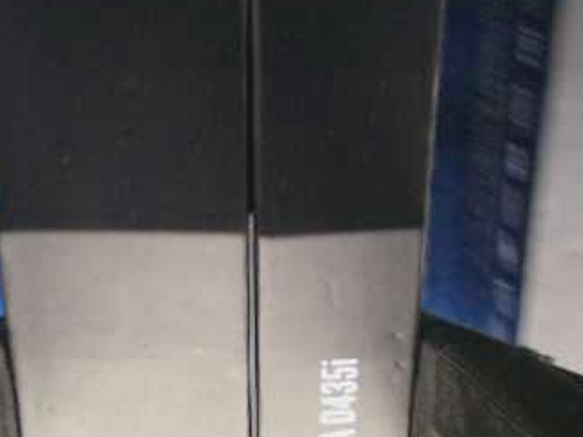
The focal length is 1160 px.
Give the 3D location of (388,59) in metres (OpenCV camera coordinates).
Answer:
(0.011, -0.018, 0.134)

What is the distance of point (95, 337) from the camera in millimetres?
142

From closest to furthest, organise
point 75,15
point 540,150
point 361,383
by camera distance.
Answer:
point 75,15 → point 361,383 → point 540,150

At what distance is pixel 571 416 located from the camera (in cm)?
11.5

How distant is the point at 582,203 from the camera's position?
0.18 m

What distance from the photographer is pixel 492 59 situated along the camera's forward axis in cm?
20.0

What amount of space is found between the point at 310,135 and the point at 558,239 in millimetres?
60

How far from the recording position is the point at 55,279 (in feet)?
0.46

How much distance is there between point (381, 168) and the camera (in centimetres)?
13.9

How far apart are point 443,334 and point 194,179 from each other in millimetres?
37

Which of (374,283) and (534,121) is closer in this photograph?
(374,283)

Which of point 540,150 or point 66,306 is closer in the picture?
point 66,306

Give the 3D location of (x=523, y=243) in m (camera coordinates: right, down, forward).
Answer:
(0.036, 0.004, 0.184)

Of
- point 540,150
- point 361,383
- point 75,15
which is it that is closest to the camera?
point 75,15

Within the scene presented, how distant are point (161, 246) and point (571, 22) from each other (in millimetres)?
69

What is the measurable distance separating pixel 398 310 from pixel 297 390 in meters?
0.02

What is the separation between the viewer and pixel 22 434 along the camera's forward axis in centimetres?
14.6

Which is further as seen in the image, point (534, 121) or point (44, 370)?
point (534, 121)

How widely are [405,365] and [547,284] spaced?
0.149ft

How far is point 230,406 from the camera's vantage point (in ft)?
0.48

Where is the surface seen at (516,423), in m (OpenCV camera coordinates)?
(0.022, 0.020, 0.115)

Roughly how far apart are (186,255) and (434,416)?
0.120 ft

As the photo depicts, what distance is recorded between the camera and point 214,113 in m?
0.13
